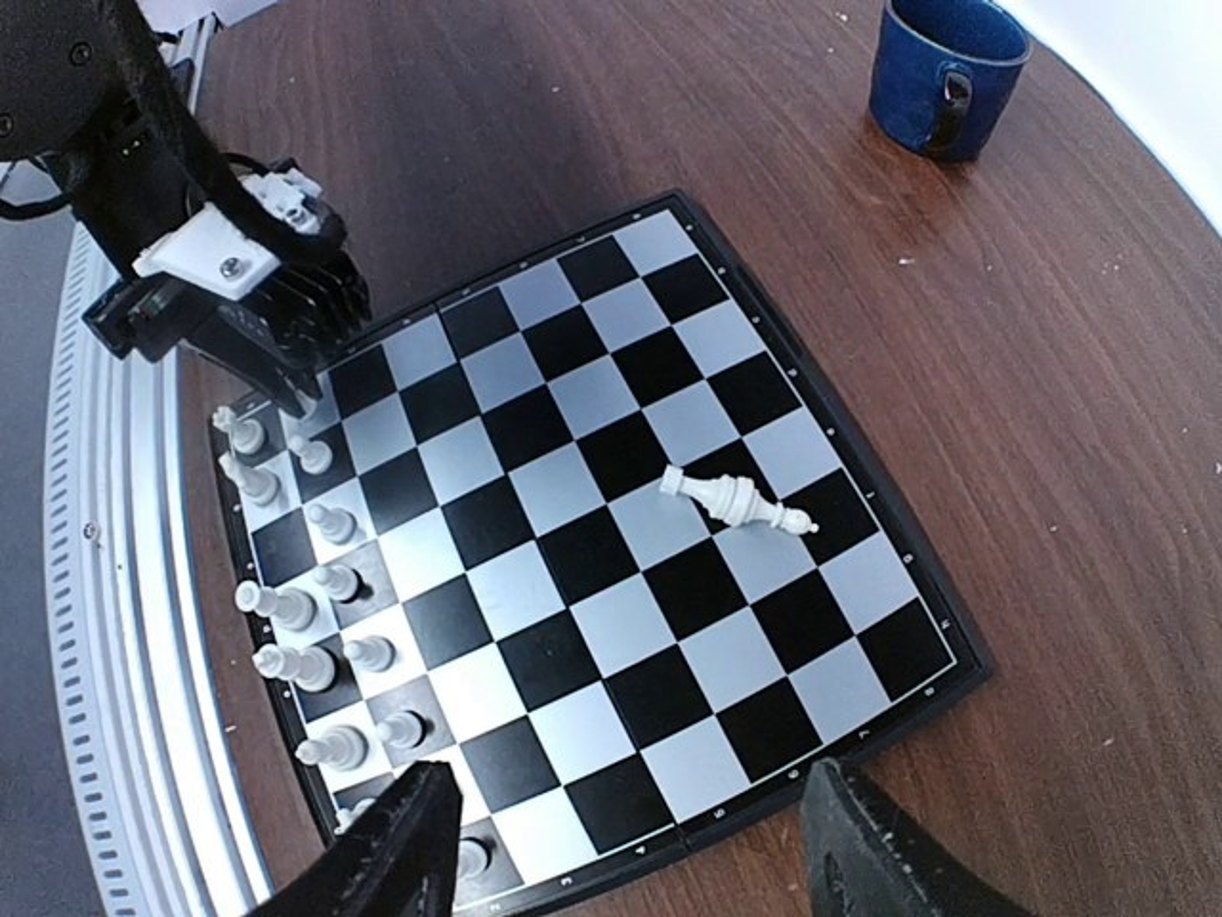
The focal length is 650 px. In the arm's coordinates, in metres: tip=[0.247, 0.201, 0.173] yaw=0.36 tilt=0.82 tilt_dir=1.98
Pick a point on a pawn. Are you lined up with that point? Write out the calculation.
Pawn: pixel (340, 746)
Spot straight below the gripper: (654, 751)
Offset right in the picture: about -0.124 m
Offset up in the picture: about -0.003 m
Picture right, in the arm's axes = (cos(yaw), sin(yaw)) = (cos(0.36), sin(0.36)) = (0.936, 0.352)
Picture up, in the arm's axes = (-sin(yaw), cos(yaw)) = (-0.352, 0.936)
Move = offset right * picture right + offset up * picture up = -0.124 * (0.936, 0.352) + (-0.003) * (-0.352, 0.936) = (-0.115, -0.046) m
Target = tip + move = (0.247, 0.201) + (-0.115, -0.046) = (0.132, 0.155) m
Length of the move = sqrt((-0.115)^2 + (-0.046)^2) = 0.124 m
Lined up (within 0.02 m)? 0.124 >= 0.02, so no
